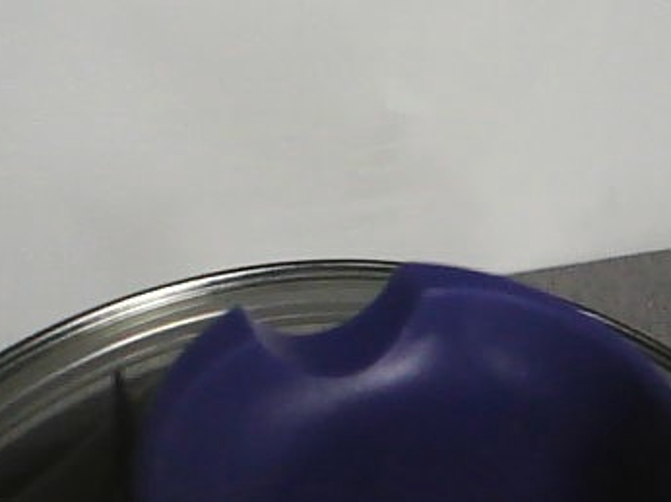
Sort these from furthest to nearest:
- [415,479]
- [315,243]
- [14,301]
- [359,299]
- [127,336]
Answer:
1. [315,243]
2. [14,301]
3. [359,299]
4. [127,336]
5. [415,479]

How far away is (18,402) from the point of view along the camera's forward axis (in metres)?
0.193

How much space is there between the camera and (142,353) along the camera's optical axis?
7.98 inches

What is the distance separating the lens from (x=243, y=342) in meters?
0.104

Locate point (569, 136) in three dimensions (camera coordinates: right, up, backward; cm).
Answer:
(11.0, 5.4, -44.0)

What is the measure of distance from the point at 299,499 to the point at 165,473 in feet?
0.044

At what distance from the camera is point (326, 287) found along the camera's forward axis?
0.750ft

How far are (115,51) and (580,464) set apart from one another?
29.0 centimetres

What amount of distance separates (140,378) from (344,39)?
0.702 feet

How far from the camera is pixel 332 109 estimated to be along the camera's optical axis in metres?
0.396

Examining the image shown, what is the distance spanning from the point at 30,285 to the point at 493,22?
219 millimetres

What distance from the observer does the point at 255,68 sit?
37.5cm

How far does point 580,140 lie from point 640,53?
0.049 metres

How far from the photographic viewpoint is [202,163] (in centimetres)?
39.4

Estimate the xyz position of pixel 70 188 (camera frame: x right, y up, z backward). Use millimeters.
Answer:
(-101, 25, -383)

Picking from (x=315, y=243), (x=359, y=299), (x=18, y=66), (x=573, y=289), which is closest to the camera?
(x=359, y=299)

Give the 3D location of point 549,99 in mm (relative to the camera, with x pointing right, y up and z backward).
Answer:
(97, 69, -425)

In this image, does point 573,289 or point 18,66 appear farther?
point 573,289

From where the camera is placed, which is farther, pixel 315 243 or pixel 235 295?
pixel 315 243

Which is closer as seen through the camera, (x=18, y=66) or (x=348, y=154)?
(x=18, y=66)

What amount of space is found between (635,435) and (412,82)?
31.1 centimetres

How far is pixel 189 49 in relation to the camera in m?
0.363

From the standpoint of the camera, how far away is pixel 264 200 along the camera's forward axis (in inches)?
16.31
